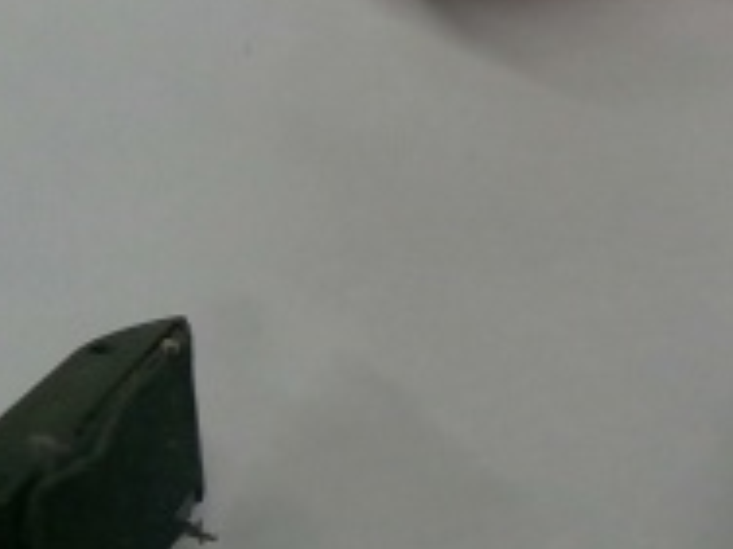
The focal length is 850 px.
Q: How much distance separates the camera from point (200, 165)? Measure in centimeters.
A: 14.3 centimeters
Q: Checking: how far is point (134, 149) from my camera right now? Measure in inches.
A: 5.8 inches
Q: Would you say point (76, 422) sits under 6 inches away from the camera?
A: yes
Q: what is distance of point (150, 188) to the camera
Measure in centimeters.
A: 14.2 centimeters
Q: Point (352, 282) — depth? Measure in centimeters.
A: 12.9 centimeters
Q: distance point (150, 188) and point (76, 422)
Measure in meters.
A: 0.074 meters
